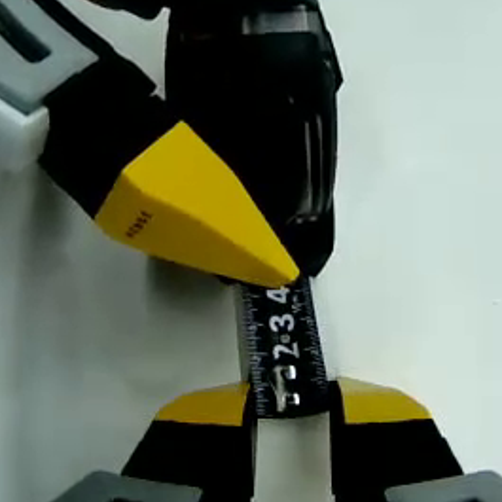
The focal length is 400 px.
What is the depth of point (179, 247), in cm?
8.9
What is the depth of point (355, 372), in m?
0.125
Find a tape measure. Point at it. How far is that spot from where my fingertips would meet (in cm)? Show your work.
Where the fingertips would meet: pixel (292, 378), depth ≈ 12.5 cm
Tape measure: pixel (279, 336), depth ≈ 11.9 cm
Ahead = object depth − fingertip depth = 11.9 − 12.5 = -0.6 cm
Right of the fingertips ≈ -0.4 cm
Down from the fingertips ≈ -1.8 cm
Total distance = √(ahead² + right² + down²) = √((-0.6)² + (-0.4)² + (-1.8)²) = 1.9 cm
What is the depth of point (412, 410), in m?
0.083
